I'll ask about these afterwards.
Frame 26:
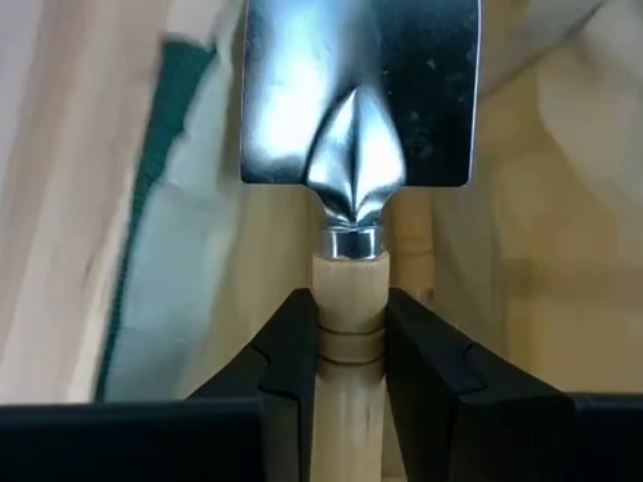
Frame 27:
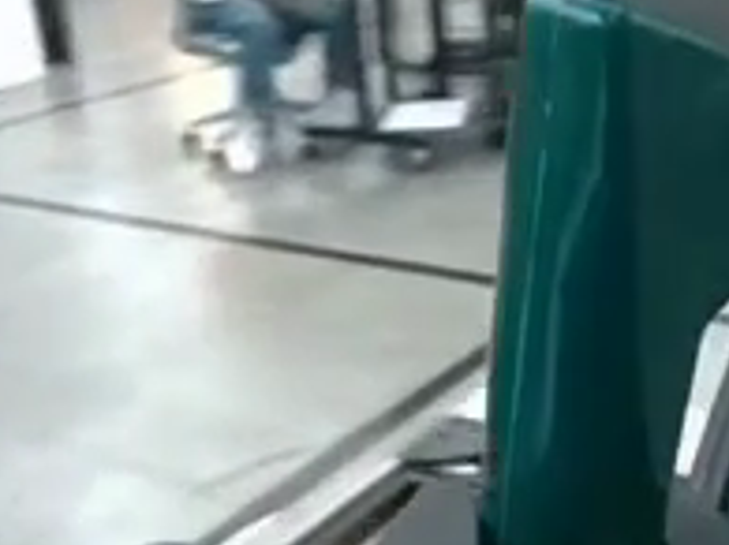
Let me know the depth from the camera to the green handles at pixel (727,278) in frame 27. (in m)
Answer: 0.083
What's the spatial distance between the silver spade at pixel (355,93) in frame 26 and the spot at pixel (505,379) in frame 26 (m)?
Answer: 0.061
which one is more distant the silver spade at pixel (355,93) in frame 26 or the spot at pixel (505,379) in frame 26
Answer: silver spade at pixel (355,93) in frame 26
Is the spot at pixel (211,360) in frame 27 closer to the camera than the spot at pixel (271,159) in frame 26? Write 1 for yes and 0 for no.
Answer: 0
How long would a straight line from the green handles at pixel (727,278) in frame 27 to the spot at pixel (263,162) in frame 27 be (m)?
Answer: 5.094
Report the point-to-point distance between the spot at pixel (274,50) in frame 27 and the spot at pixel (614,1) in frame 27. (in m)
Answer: 5.211
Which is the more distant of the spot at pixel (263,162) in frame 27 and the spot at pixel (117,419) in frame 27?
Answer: spot at pixel (263,162) in frame 27
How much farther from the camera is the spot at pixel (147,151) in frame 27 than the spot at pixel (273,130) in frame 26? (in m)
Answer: 5.325
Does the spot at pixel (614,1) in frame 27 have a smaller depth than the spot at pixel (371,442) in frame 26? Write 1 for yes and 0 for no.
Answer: 1
